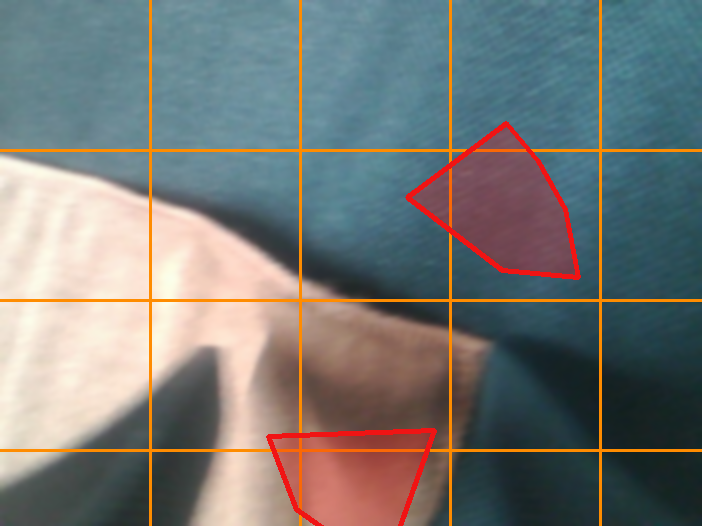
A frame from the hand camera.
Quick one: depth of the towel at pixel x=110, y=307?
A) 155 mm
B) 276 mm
A)
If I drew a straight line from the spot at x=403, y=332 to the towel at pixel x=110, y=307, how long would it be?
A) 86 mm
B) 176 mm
A)
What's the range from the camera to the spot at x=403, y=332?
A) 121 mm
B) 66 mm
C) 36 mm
A)
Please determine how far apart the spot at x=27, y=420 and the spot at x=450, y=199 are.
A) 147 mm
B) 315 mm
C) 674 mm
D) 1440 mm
A)
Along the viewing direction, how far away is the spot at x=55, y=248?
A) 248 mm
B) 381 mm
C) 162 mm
C)
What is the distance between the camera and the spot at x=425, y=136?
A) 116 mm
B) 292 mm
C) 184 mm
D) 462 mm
A)
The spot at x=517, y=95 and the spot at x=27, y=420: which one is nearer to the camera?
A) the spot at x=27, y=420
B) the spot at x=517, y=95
B)
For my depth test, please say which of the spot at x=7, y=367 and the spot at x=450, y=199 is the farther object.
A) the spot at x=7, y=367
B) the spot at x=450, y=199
A)
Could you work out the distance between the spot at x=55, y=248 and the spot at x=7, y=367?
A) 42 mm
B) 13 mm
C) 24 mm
A)
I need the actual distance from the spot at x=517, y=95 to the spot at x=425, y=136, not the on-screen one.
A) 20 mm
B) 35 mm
A)
